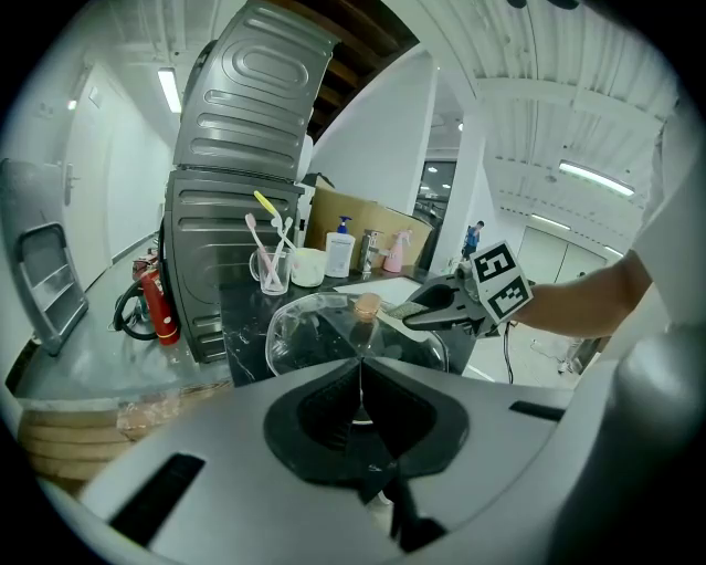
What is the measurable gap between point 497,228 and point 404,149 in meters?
5.29

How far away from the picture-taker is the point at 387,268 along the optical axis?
2.616ft

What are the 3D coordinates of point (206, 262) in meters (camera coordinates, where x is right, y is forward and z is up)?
(-0.559, 0.513, 0.073)

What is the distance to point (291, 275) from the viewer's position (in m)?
0.44

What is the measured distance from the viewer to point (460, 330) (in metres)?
0.37

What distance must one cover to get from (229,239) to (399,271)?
763mm

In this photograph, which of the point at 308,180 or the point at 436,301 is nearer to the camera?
the point at 436,301

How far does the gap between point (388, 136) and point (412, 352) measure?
1.63 meters

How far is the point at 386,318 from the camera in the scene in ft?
1.18

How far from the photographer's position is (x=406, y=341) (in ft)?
0.97

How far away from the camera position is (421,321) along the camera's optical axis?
0.25 m

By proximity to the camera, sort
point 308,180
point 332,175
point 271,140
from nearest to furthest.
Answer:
1. point 271,140
2. point 308,180
3. point 332,175

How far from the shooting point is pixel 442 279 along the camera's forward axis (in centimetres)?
27.7

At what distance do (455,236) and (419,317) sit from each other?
5.916 ft

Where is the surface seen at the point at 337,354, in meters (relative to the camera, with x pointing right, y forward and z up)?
(-0.023, 0.238, -0.108)

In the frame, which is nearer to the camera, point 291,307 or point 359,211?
point 291,307

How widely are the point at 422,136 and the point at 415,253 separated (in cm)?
91.1

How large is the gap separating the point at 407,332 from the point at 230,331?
32.3 centimetres

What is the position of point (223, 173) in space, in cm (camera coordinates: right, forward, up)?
(-45.6, 43.4, 38.2)

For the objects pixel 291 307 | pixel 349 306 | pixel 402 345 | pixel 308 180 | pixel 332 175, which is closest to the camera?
pixel 402 345

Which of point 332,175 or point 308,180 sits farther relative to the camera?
point 332,175

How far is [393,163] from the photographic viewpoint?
1.15m

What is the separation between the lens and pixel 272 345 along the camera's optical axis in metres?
0.22
